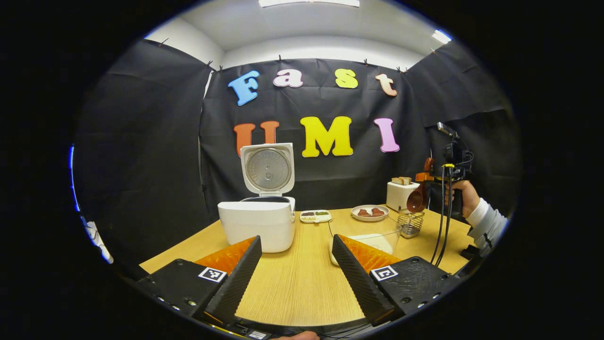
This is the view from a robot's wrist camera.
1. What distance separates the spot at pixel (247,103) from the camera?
About 95.7cm
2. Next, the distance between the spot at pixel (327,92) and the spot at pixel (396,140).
About 66.0cm
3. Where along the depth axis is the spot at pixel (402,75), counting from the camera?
About 94.6cm
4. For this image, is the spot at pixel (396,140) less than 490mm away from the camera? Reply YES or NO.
NO
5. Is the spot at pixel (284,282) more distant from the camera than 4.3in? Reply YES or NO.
YES
